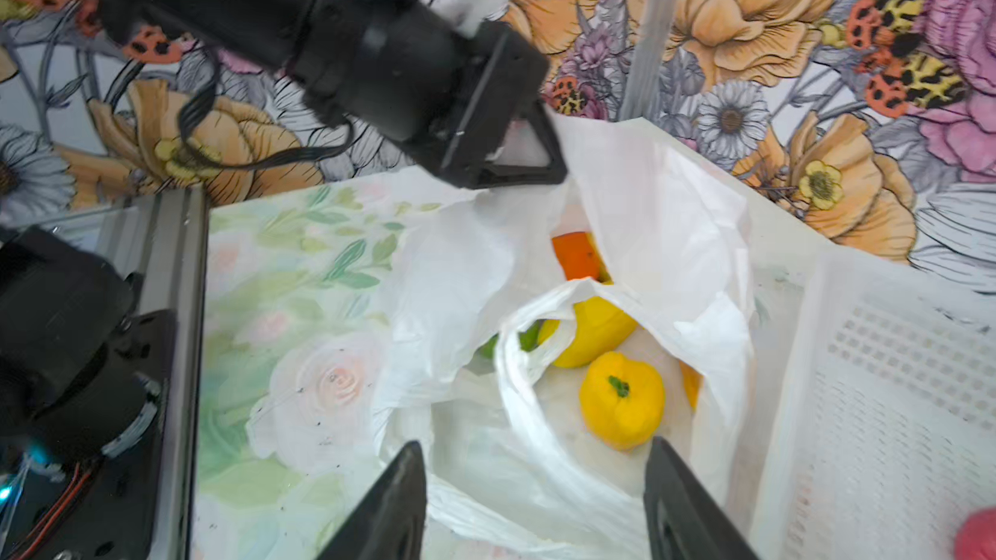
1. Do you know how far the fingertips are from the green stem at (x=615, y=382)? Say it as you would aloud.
nine inches
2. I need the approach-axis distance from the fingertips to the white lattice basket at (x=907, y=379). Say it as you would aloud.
eight inches
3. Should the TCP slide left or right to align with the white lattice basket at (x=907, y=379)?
right
